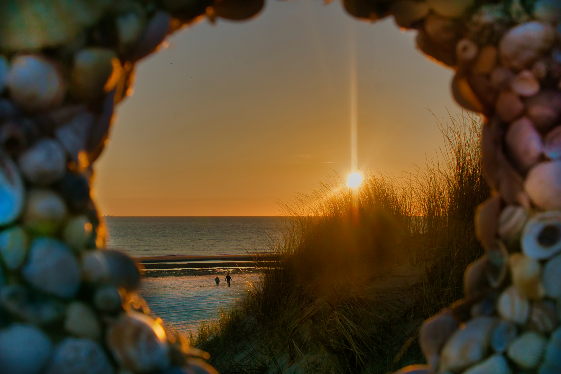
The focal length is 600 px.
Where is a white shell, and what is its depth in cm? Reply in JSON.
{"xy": [35, 83], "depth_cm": 28.4}
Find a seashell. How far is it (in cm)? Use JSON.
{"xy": [138, 343], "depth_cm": 28.0}
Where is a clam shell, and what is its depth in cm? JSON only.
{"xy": [52, 268], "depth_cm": 27.8}
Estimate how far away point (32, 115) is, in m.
0.29
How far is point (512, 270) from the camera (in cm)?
31.6
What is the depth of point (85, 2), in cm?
29.4
